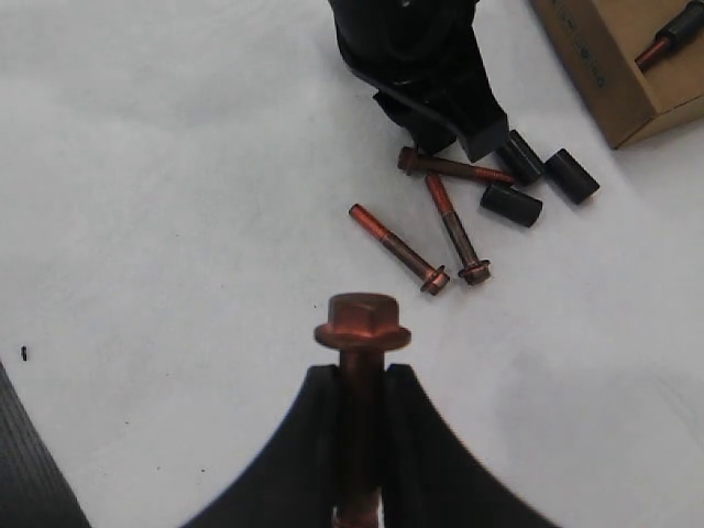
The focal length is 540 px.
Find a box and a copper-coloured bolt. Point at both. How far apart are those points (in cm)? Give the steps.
Box: pixel (597, 35), depth ≈ 33.2 cm
Copper-coloured bolt: pixel (411, 162), depth ≈ 34.1 cm
Gap across the image ≈ 13.4 cm
Depth gap = 34.1 − 33.2 = 0.9 cm
Distance = √(gap across the image² + depth gap²) = √(13.4² + 0.9²) = 13.4 cm
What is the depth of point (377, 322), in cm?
10.6
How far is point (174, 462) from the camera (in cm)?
30.2
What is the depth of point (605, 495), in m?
0.307
